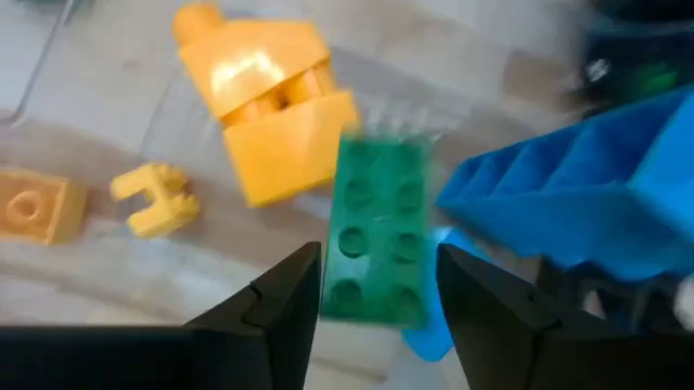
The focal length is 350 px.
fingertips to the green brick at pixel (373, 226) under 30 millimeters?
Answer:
yes
